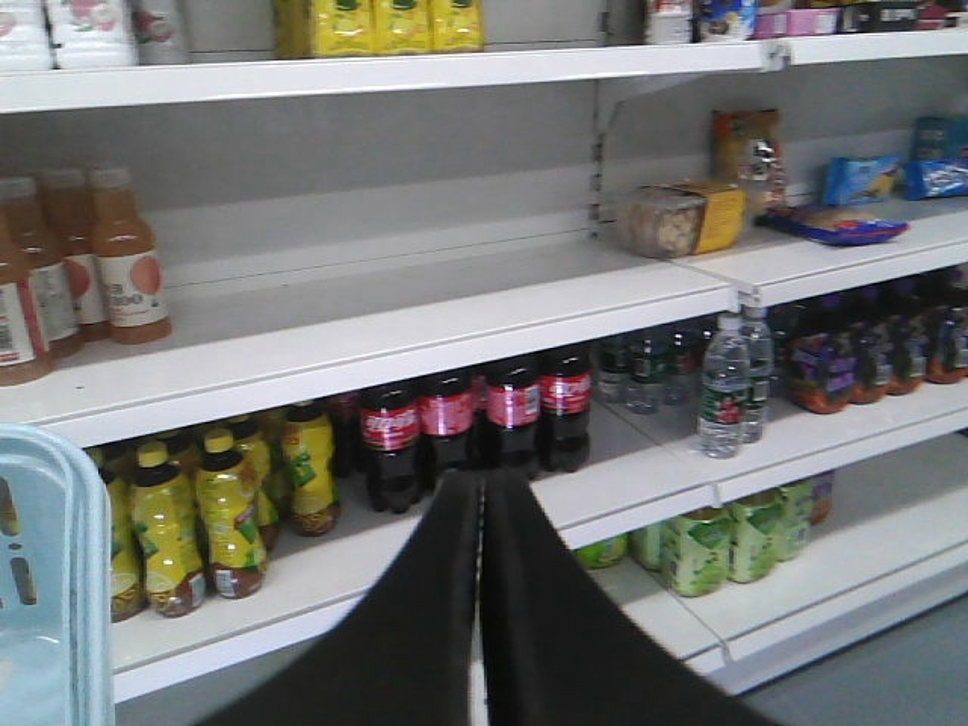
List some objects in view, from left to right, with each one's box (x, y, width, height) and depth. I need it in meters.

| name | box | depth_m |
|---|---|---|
| light blue plastic basket | [0, 424, 113, 302] | 0.358 |
| white container | [47, 0, 91, 68] | 0.671 |
| yellow bottle | [197, 428, 69, 171] | 0.840 |
| dark soda bottle | [325, 390, 38, 88] | 1.026 |
| dark soda bottle | [360, 381, 62, 132] | 0.987 |
| dark soda bottle | [417, 369, 59, 123] | 1.013 |
| dark soda bottle | [481, 354, 59, 124] | 1.034 |
| dark soda bottle | [537, 343, 54, 129] | 1.063 |
| clear water bottle | [596, 334, 33, 68] | 1.312 |
| clear water bottle | [625, 328, 44, 86] | 1.285 |
| yellow box | [672, 182, 74, 72] | 1.106 |
| clear water bottle | [699, 313, 51, 145] | 1.102 |
| clear water bottle | [741, 306, 33, 137] | 1.105 |
| blue snack bag | [823, 154, 77, 52] | 1.370 |
| blue snack bag | [904, 159, 64, 41] | 1.410 |

